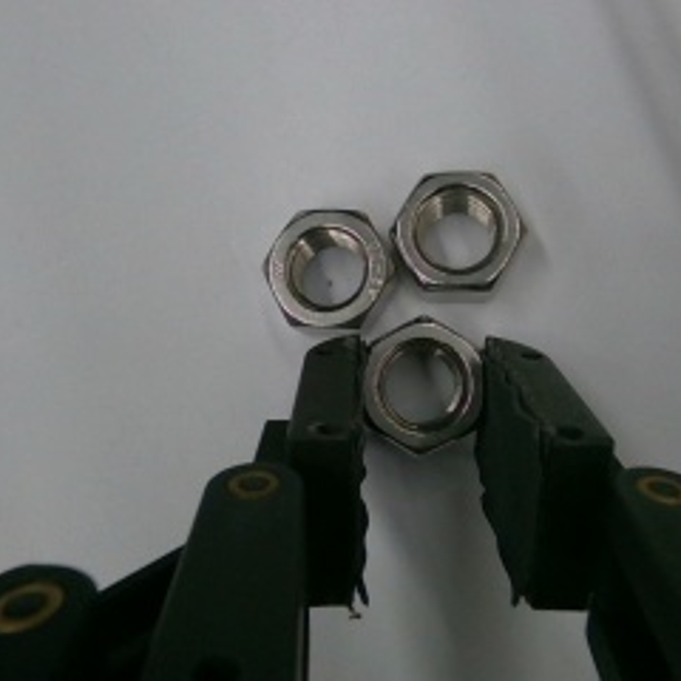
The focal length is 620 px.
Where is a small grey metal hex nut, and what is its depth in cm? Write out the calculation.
Position in the image: (463, 191)
Edges: (392, 231), (526, 231)
Size in pixels = 526 − 392 = 134 px
True size ≈ 2.3 cm
Depth = focal length × true size / size in pixels = 620 × 2.3 / 134 = 10.6 cm
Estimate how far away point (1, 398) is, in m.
0.125
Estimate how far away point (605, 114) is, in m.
0.115
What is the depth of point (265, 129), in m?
0.124
